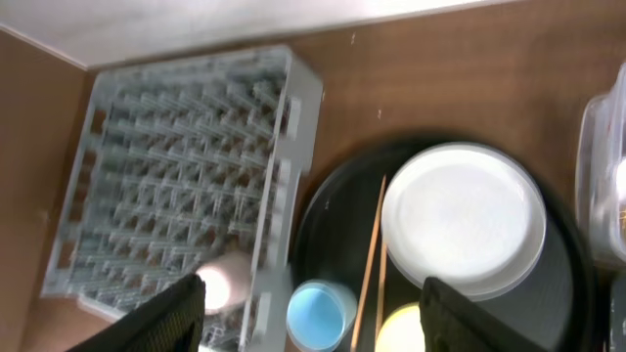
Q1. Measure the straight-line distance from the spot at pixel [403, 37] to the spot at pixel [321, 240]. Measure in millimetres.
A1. 340 millimetres.

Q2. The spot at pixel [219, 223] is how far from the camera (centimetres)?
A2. 56.3 centimetres.

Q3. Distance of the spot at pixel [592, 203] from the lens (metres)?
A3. 0.346 metres.

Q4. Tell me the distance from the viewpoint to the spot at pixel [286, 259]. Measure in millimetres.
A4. 474 millimetres.

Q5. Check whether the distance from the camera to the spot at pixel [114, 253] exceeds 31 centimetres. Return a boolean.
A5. True

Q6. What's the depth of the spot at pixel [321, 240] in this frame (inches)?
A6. 19.2 inches.

